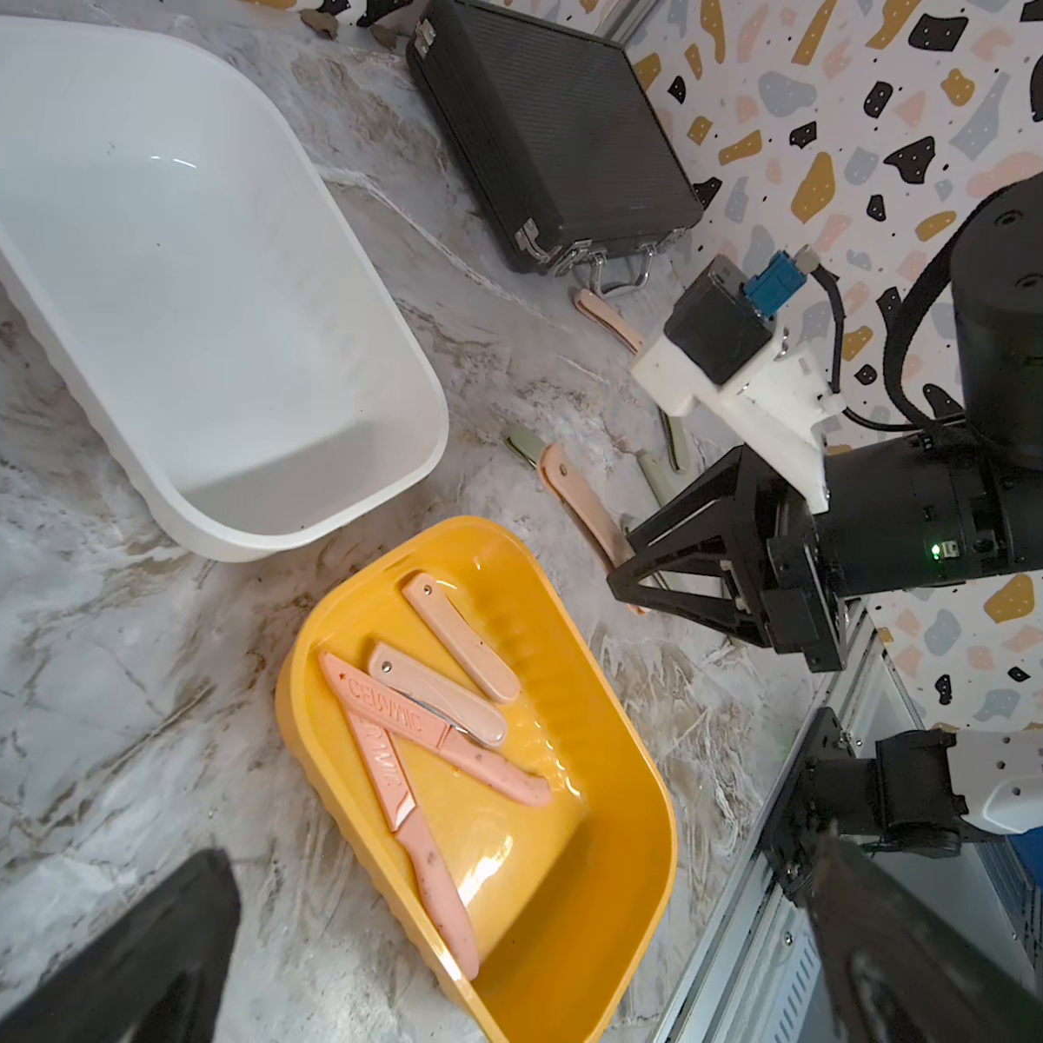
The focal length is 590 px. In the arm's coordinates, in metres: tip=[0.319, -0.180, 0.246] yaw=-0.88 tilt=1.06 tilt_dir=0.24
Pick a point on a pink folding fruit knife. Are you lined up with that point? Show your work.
Pink folding fruit knife: pixel (579, 506)
Where the gripper would land if it went straight down: (210, 848)
Error right in the image ≈ 0.223 m
Error up in the image ≈ 0.229 m
Image right, in the arm's axes = (cos(yaw), sin(yaw)) = (cos(-0.88), sin(-0.88)) = (0.637, -0.771)
Image up, in the arm's axes = (-sin(yaw), cos(yaw)) = (0.771, 0.637)
Move = error right × image right + error up × image up = 0.223 × (0.637, -0.771) + 0.229 × (0.771, 0.637) = (0.319, -0.026) m
Goal = tip + move = (0.319, -0.180) + (0.319, -0.026) = (0.638, -0.206) m
Distance to move = √(0.319² + (-0.026)²) = 0.320 m
Lined up (within 0.02 m)? 0.320 ≥ 0.02, so no
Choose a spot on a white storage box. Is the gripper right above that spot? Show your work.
White storage box: pixel (170, 271)
Where the gripper would land if it went straight down: (210, 848)
Error right in the image ≈ -0.079 m
Error up in the image ≈ 0.267 m
Image right, in the arm's axes = (cos(yaw), sin(yaw)) = (cos(-0.88), sin(-0.88)) = (0.637, -0.771)
Image up, in the arm's axes = (-sin(yaw), cos(yaw)) = (0.771, 0.637)
Move = error right × image right + error up × image up = -0.079 × (0.637, -0.771) + 0.267 × (0.771, 0.637) = (0.156, 0.231) m
Goal = tip + move = (0.319, -0.180) + (0.156, 0.231) = (0.475, 0.051) m
Distance to move = √(0.156² + 0.231²) = 0.279 m
Lined up (within 0.02 m)? 0.279 ≥ 0.02, so no
